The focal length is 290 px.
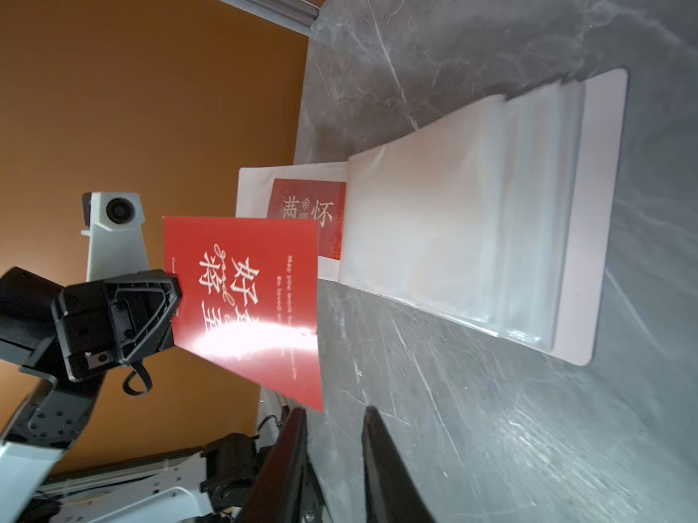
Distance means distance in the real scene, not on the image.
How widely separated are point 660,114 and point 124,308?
1.140 ft

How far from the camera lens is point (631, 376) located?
5.68 inches

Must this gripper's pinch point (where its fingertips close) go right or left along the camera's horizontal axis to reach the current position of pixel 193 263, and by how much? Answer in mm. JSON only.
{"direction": "left", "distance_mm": 103}

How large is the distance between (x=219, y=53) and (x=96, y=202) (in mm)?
495

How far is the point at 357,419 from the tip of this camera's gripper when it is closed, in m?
0.30

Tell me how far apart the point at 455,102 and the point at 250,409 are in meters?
0.84

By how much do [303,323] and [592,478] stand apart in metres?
0.16

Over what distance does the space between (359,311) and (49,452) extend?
355mm

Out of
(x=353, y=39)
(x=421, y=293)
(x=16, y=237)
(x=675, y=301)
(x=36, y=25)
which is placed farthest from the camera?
(x=16, y=237)

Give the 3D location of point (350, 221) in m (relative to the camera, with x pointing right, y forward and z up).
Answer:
(0.001, 0.334, 0.043)

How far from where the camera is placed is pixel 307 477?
1.555 feet

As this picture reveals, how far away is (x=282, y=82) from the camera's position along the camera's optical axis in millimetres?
640

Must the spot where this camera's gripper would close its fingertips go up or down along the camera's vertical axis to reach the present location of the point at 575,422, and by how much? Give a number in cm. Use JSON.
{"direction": "down", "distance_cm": 3.0}

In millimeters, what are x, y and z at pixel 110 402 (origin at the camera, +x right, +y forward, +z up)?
(-549, 649, -304)

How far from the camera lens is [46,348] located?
10.31 inches

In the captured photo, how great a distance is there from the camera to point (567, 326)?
0.17m

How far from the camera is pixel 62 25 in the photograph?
46.9cm

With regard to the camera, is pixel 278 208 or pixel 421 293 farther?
pixel 278 208

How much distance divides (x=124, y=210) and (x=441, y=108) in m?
0.29

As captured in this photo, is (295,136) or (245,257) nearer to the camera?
(245,257)

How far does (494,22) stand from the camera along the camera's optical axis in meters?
0.21

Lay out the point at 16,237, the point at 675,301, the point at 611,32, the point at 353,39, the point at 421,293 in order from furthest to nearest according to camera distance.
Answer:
the point at 16,237 → the point at 353,39 → the point at 421,293 → the point at 611,32 → the point at 675,301

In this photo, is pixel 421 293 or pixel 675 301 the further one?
pixel 421 293

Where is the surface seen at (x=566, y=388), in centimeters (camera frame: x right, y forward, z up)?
(11.7, 16.7, -6.4)

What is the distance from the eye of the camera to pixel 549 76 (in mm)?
178

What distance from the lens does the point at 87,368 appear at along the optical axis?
21.8cm

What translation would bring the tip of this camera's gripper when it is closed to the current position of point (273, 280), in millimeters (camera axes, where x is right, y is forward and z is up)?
(-38, 67, 39)
